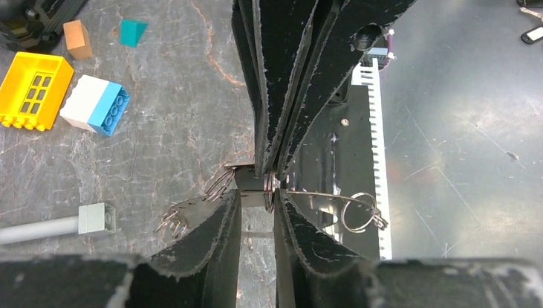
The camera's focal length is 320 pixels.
more remote of the surface at (95,248) and the toothed rail @ (379,146):
the toothed rail @ (379,146)
camera range to the surface at (448,213):
40.1 cm
depth at the surface at (360,250):
38.0 cm
